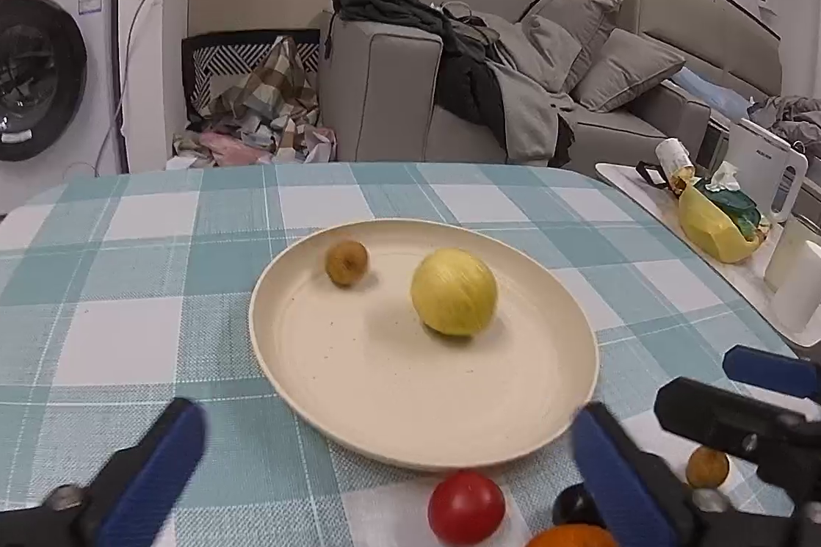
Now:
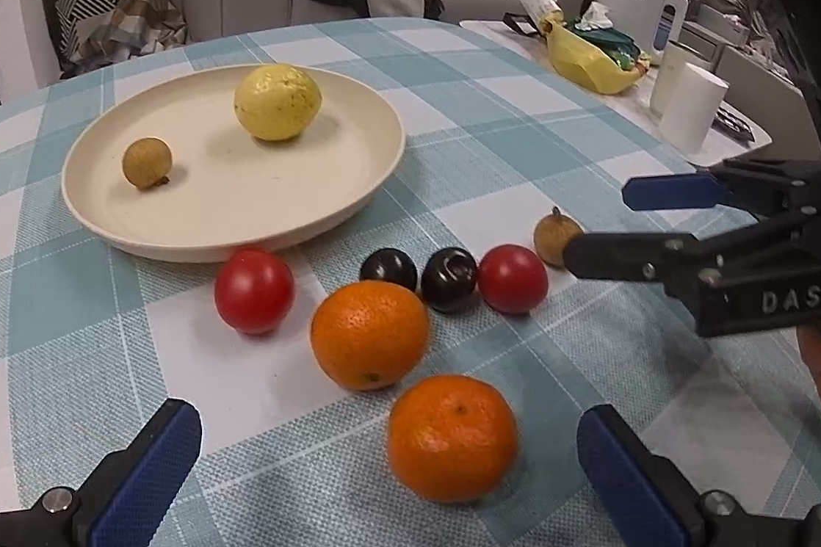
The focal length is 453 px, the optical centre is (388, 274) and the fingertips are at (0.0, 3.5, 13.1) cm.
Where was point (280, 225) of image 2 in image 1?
[482, 449]
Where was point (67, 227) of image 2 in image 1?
[242, 372]
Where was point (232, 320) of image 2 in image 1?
[445, 539]
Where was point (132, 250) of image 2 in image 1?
[326, 434]
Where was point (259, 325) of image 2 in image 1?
[469, 546]
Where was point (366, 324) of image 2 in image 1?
out of view
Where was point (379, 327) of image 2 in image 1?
out of view
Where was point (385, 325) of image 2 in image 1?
out of view
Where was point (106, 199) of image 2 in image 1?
[292, 360]
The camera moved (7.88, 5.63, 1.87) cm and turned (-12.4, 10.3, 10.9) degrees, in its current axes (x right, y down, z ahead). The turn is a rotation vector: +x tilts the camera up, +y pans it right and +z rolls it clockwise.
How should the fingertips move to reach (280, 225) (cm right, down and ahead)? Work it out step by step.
Match in image 1: (482, 449)
Lens distortion: small
Corrected for the turn = (482, 449) rotated by (12.4, -10.3, -10.9) degrees = (417, 329)
Disparity in x = 417 − 280 = 137 px
Pixels from centre = 417 − 388 = 29 px
Depth = (focal length × move right − pixels from centre × move ahead) / disparity = (453 × 7.88 − 29 × 1.87) / 137 = (3569.64 − 54.23) / 137 = 3515.41 / 137 = 25.7 cm
Right of the camera ≈ -6.3 cm
Down from the camera ≈ -2.9 cm
From the fingertips = (right, down, depth) − fingertips = (-6.3, -2.9, 25.7) − (0.0, 3.5, 13.1) = (-6.3, -6.4, 12.6) cm
Between the fingers? no
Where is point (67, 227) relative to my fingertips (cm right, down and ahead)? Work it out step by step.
Match in image 1: (242, 372)
Lens distortion: too large to triangulate
Depth by eye ≈ 24.2 cm
Right of the camera ≈ -21.1 cm
Down from the camera ≈ -3.1 cm
From the fingertips = (right, down, depth) − fingertips = (-21.1, -3.1, 24.2) − (0.0, 3.5, 13.1) = (-21.1, -6.6, 11.1) cm
Between the fingers? no
